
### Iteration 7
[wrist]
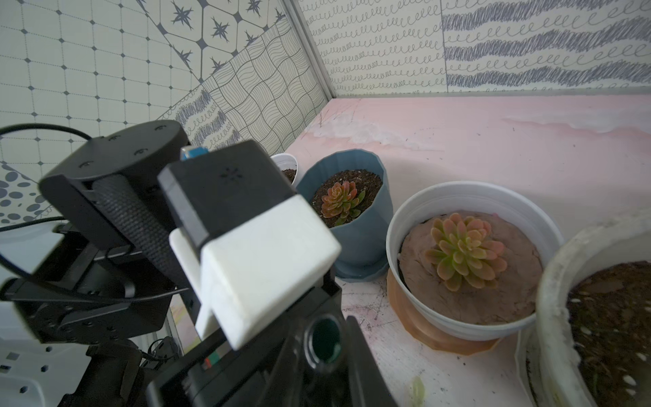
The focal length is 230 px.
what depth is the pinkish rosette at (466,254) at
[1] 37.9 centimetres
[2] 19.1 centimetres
[2]
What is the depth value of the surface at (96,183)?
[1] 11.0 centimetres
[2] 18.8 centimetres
[1]

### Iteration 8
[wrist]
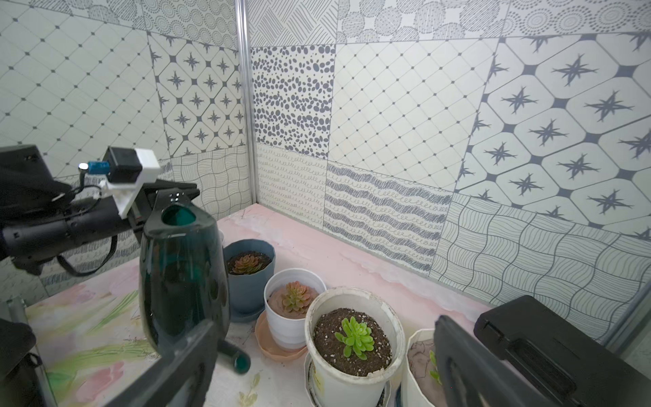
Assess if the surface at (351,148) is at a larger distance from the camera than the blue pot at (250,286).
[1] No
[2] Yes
[2]
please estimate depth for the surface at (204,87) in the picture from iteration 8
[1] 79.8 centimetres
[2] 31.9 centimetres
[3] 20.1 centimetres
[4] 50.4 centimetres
[1]
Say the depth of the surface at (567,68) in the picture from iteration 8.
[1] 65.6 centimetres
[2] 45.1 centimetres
[2]
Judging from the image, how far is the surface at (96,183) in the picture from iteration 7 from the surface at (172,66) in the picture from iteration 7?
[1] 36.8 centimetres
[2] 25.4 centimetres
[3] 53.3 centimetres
[3]
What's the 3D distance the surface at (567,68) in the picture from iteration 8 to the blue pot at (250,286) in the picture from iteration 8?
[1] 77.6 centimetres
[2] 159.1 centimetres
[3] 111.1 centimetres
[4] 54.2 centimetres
[1]
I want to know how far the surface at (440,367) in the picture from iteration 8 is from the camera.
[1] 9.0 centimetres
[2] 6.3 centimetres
[1]
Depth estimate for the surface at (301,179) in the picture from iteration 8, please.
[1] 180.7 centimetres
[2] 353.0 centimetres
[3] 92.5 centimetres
[3]
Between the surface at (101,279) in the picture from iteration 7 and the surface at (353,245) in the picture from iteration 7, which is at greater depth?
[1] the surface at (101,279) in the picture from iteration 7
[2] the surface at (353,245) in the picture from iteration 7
[2]
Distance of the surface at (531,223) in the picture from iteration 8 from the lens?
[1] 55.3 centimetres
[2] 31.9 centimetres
[1]
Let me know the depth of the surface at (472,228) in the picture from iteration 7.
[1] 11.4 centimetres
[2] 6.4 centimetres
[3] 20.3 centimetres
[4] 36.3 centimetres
[3]
